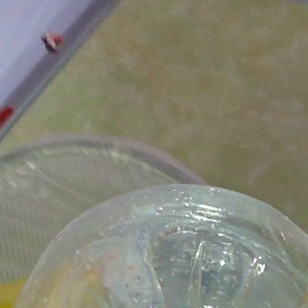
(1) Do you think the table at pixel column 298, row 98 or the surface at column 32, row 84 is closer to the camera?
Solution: the table at pixel column 298, row 98
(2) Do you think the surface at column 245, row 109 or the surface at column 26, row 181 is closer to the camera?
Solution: the surface at column 26, row 181
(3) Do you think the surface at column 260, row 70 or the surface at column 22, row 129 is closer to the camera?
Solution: the surface at column 260, row 70
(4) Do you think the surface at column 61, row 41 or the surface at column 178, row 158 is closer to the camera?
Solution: the surface at column 178, row 158
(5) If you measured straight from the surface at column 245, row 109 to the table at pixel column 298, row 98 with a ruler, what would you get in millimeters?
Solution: roughly 68 millimetres
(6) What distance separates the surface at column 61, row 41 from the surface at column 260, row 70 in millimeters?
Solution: roughly 414 millimetres
